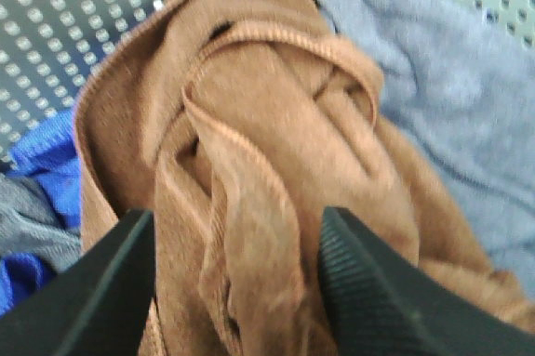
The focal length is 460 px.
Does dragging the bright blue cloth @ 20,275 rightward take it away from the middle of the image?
no
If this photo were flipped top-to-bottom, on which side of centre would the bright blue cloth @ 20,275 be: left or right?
left
